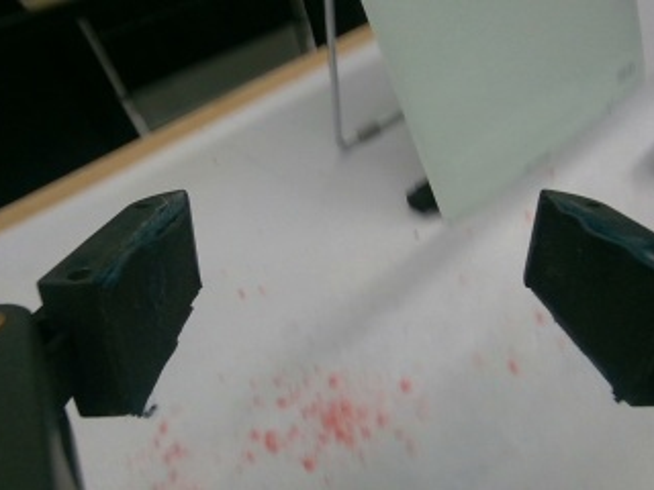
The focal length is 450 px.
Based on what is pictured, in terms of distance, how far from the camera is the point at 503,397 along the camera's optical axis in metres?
0.180

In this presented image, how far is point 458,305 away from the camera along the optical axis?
0.221 meters

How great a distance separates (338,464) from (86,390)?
12.6 centimetres

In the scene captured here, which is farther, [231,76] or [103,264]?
[231,76]

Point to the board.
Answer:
(503, 86)

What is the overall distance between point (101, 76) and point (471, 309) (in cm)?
137.3

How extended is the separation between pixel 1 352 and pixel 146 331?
2.3 cm

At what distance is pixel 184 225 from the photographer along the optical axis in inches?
3.86

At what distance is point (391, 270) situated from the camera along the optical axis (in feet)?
0.818

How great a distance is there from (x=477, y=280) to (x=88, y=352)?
0.196 meters

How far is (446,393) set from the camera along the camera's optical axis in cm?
18.8

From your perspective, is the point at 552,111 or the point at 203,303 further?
the point at 552,111

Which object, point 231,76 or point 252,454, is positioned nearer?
point 252,454

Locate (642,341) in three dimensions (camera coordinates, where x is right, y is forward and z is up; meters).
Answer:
(0.053, 0.073, -0.016)

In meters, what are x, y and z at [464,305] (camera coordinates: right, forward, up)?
(0.069, 0.220, -0.030)

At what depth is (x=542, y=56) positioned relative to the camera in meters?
0.273

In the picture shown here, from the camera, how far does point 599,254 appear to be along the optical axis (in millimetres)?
81

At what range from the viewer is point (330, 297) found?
0.803 ft
